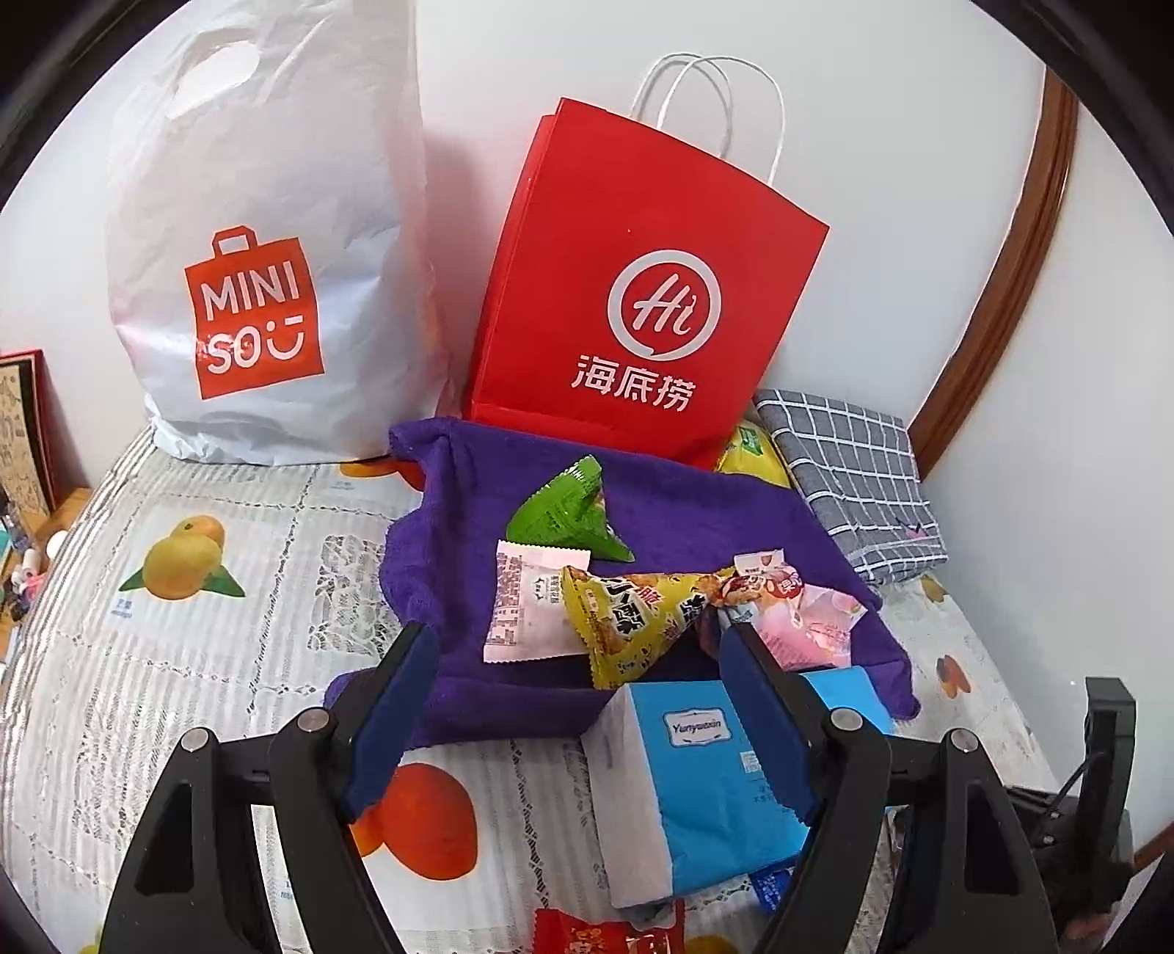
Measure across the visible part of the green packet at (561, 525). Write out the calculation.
Real size ≈ 5.9 cm
Opposite edges: (515, 543), (604, 510)
Size in pixels = √((604 - 515)² + (543 - 510)²) = 95 px
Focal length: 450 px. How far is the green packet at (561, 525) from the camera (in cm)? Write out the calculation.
Distance from the camera = focal length × real size / size in pixels = 450 × 5.9 / 95 = 27.9 cm
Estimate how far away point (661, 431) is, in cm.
35.9
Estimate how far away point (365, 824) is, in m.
0.131
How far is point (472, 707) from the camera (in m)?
0.162
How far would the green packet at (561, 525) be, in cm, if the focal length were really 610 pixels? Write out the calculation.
Distance from the camera = focal length × real size / size in pixels = 610 × 5.9 / 95 = 37.9 cm
